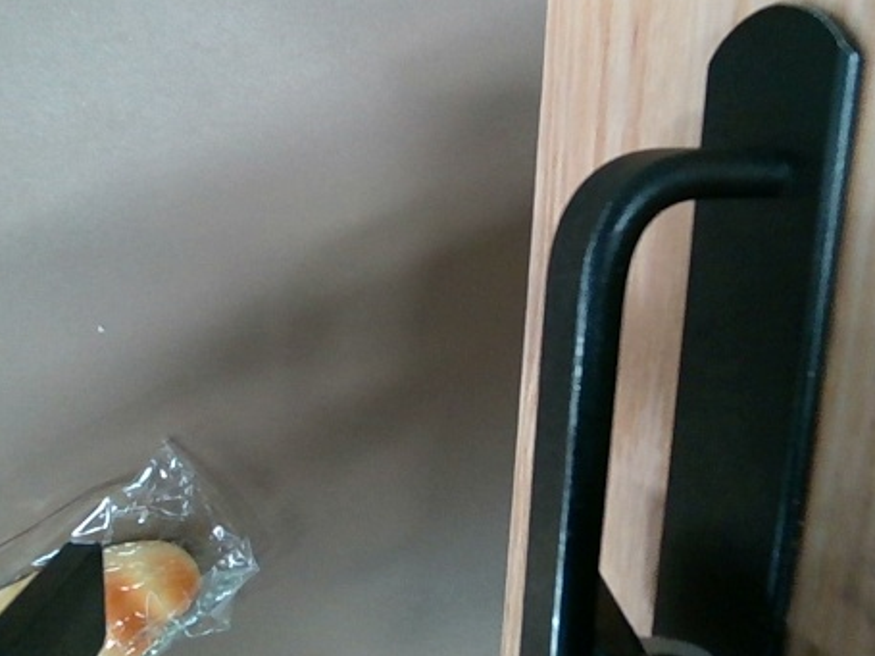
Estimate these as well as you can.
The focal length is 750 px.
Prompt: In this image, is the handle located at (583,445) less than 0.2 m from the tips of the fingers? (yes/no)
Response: yes

